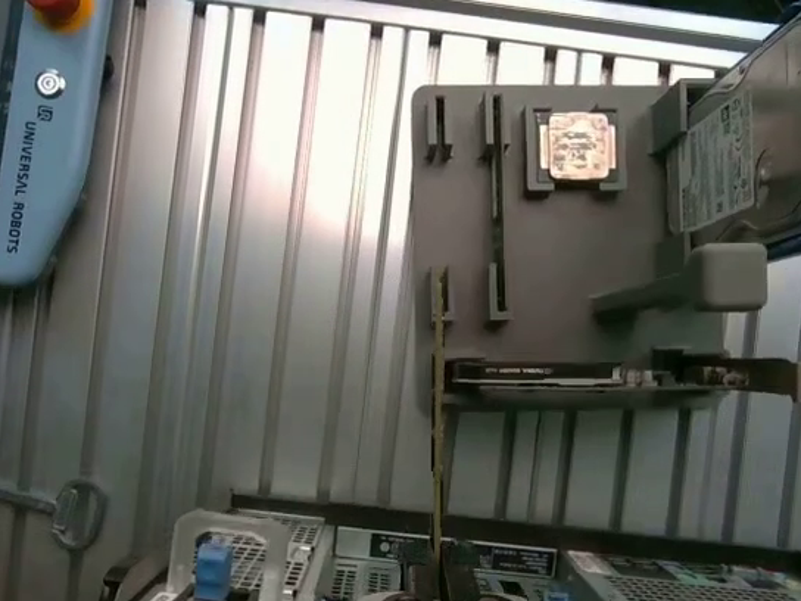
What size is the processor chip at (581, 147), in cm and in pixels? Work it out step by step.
Physical span ≈ 4.4 cm
Edge pixels: (581, 112), (581, 180)
Span in pixels = 180 − 112 = 68 px
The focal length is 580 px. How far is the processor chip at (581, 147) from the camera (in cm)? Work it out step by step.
Depth = focal length × physical span ÷ span in pixels = 580 × 4.4 ÷ 68 = 37.5 cm
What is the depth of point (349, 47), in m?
0.388
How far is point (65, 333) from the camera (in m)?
0.376
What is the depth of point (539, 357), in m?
0.378
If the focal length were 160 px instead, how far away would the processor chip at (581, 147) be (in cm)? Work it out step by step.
Depth = focal length × physical span ÷ span in pixels = 160 × 4.4 ÷ 68 = 10.4 cm
